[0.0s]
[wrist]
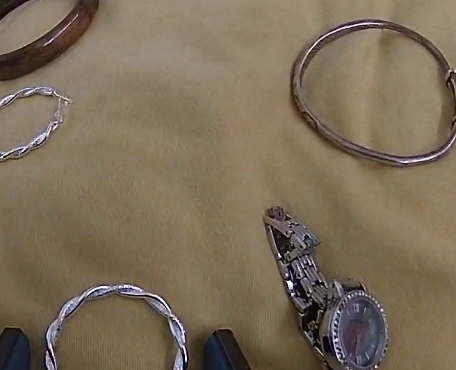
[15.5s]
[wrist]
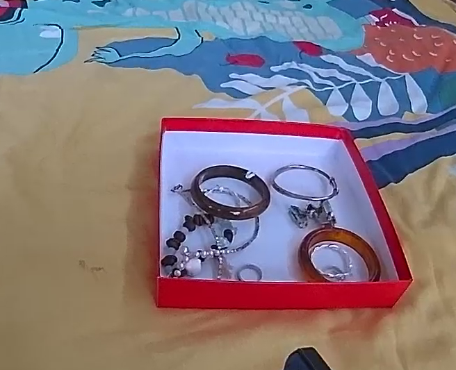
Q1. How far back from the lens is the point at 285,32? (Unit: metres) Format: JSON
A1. {"estimate_m": 0.783}

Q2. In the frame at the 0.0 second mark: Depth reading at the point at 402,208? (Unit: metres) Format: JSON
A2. {"estimate_m": 0.127}

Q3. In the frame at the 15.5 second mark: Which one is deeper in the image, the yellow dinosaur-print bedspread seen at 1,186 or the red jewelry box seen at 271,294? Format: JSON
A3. {"estimate": "yellow dinosaur-print bedspread"}

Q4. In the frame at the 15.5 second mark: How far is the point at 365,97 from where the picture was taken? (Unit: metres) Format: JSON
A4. {"estimate_m": 0.603}

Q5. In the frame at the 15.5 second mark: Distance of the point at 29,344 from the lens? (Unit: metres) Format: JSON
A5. {"estimate_m": 0.258}

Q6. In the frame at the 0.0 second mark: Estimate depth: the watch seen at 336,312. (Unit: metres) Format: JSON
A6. {"estimate_m": 0.111}

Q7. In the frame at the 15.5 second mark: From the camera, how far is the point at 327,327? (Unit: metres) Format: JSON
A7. {"estimate_m": 0.314}

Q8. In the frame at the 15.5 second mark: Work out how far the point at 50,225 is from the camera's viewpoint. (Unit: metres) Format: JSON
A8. {"estimate_m": 0.354}

